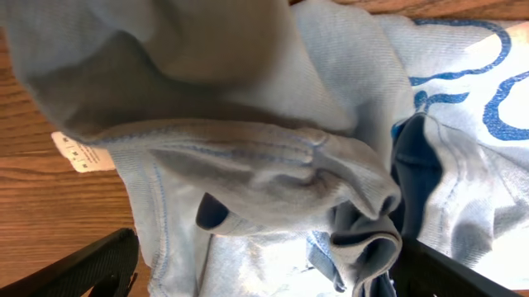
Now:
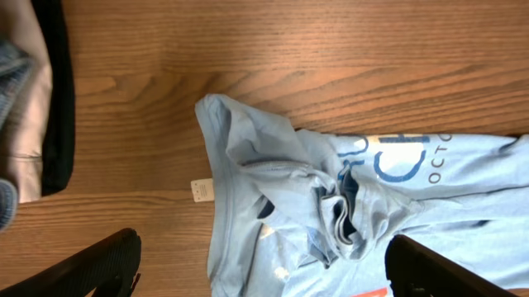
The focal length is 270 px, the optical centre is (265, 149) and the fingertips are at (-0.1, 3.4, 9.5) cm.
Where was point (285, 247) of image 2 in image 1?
[262, 255]
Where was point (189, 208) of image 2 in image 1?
[89, 186]
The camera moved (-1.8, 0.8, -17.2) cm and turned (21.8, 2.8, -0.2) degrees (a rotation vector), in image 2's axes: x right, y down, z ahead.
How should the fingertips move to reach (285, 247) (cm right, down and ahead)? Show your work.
Same point in image 1: (262, 255)
Lens distortion: small
Corrected for the turn = (262, 255) rotated by (-21.8, -2.8, 0.2) degrees = (245, 403)
Parallax in y = 403 - 247 = 156 px
Pixels from centre = 403 - 149 = 254 px
Depth = (focal length * move down - pixels from centre * move ahead) / parallax = (270 * 0.8 - 254 * (-17.2)) / 156 = (216 - (-4368.8)) / 156 = 4584.8 / 156 = 29.4 cm
Right of the camera = (x - centre x) * depth / focal length = (285 - 265) * 29.4 / 270 = 2.2 cm
Down from the camera = (y - centre y) * depth / focal length = (247 - 149) * 29.4 / 270 = 10.7 cm
From the fingertips = (right, down, depth) - fingertips = (2.2, 10.7, 29.4) - (-0.1, 3.4, 9.5) = (2.3, 7.3, 19.9) cm
Would closing now pinch that exact spot? no
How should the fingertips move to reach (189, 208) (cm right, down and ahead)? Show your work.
Same point in image 1: (89, 186)
Lens distortion: small
Corrected for the turn = (89, 186) rotated by (-21.8, -2.8, 0.2) degrees = (42, 305)
Parallax in x = 42 - 189 = -147 px
Pixels from centre = 42 - 265 = -223 px
Depth = (focal length * move right - pixels from centre * move ahead) / parallax = (270 * (-1.8) - (-223) * (-17.2)) / (-147) = (-486 - 3835.6) / (-147) = -4321.6 / (-147) = 29.4 cm
Right of the camera = (x - centre x) * depth / focal length = (189 - 265) * 29.4 / 270 = -8.3 cm
Down from the camera = (y - centre y) * depth / focal length = (208 - 149) * 29.4 / 270 = 6.4 cm
From the fingertips = (right, down, depth) - fingertips = (-8.3, 6.4, 29.4) - (-0.1, 3.4, 9.5) = (-8.2, 3.0, 19.9) cm
Would closing now pinch that exact spot? no
